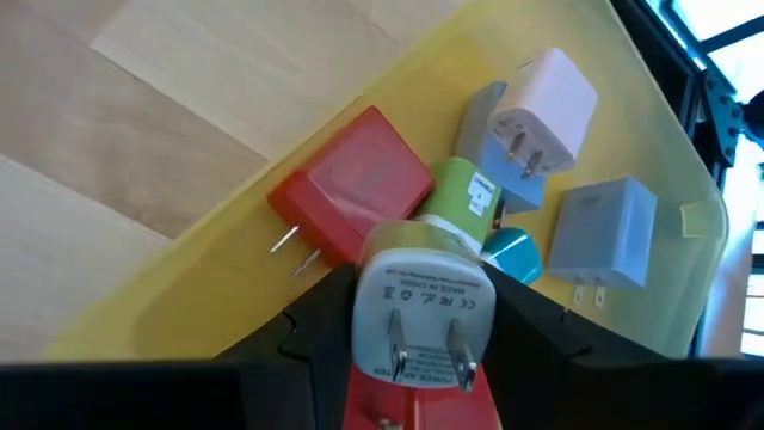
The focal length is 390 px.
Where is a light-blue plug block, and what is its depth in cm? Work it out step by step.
Position in the image: (603, 234)
Endpoints: (594, 286), (609, 182)
Size in pixels = sqrt((609 - 594)^2 + (286 - 182)^2) = 105 px
Real size: about 6.0 cm
Depth = focal length * real size / size in pixels = 390 * 6.0 / 105 = 22.3 cm
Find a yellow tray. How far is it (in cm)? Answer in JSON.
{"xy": [199, 299], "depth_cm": 14.9}
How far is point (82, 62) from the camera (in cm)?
14.1
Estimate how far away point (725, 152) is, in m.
0.303
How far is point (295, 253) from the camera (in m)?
0.168
